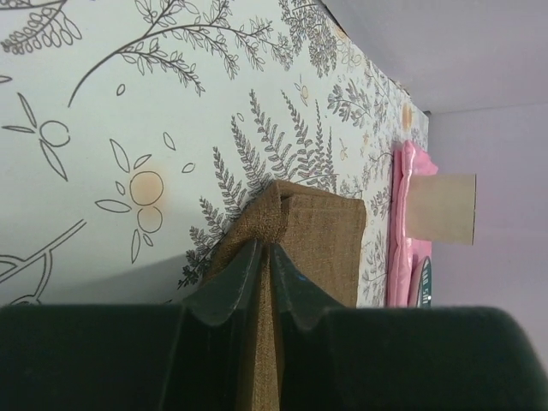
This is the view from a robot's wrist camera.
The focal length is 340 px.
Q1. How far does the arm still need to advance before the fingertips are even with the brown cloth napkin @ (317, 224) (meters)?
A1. About 0.046 m.

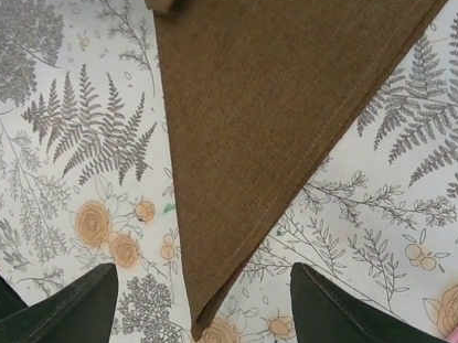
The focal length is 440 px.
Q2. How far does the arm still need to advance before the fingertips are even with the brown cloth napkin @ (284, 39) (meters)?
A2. About 0.199 m.

